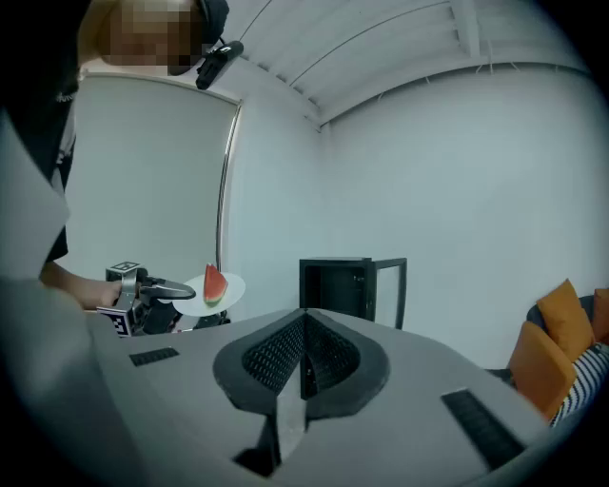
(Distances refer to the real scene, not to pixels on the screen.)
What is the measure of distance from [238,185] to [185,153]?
537 mm

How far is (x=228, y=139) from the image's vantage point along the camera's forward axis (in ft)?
3.384

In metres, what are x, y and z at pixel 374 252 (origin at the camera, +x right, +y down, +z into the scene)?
(0.625, 0.102, 1.241)

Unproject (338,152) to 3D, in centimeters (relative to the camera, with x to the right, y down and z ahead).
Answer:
(36.9, -102.1, 148.0)

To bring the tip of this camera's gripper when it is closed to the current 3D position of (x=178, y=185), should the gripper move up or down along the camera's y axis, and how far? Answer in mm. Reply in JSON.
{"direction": "up", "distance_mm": 462}

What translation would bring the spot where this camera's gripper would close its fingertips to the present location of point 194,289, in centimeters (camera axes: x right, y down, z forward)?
(-23.2, 5.1, 14.8)

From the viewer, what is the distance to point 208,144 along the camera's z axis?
92.9cm

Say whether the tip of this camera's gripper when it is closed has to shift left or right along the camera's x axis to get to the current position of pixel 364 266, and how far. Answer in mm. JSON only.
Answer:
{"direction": "right", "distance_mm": 296}

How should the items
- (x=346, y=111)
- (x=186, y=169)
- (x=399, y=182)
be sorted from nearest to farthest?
(x=186, y=169), (x=399, y=182), (x=346, y=111)

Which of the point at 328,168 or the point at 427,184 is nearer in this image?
the point at 427,184

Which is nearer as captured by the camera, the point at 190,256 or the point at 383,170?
the point at 190,256

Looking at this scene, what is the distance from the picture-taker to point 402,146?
1005mm

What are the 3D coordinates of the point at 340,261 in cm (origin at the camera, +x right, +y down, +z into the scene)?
(18.0, 10.4, 74.5)

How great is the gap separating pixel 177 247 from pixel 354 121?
2092 millimetres

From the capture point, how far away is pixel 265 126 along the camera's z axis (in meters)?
1.095

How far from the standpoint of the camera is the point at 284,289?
115.9 cm

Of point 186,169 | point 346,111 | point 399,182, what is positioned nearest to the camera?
point 186,169

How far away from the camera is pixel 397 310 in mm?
817

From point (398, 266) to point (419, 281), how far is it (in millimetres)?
421

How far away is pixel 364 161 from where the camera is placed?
1.274 m

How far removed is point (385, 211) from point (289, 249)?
0.910 metres

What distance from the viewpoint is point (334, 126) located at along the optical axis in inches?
59.14

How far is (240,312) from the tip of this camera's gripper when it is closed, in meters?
1.011

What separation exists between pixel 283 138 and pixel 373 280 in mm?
1449

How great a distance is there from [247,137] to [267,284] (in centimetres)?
120.6

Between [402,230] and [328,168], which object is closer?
[402,230]

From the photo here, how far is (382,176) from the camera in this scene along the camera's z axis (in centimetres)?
116.8
